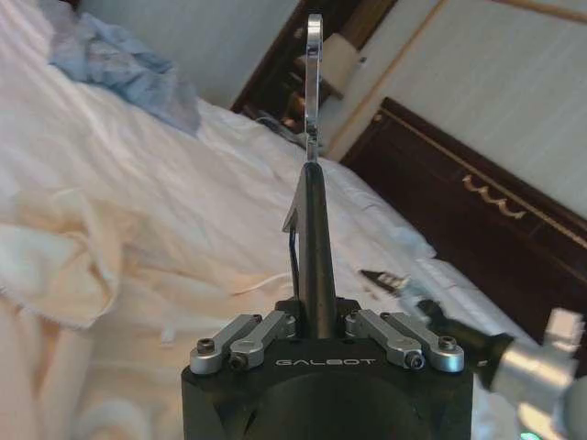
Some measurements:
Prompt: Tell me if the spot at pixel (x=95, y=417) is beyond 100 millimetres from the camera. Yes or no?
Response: yes

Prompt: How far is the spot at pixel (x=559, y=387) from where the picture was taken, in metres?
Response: 0.340 metres

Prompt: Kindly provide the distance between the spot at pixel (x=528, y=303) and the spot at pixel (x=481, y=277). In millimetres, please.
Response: 222 millimetres

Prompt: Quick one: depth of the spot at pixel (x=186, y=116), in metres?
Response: 1.063 metres

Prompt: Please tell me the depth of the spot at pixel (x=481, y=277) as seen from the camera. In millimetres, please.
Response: 1744 millimetres

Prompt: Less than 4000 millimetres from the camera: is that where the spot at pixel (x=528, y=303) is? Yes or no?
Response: yes

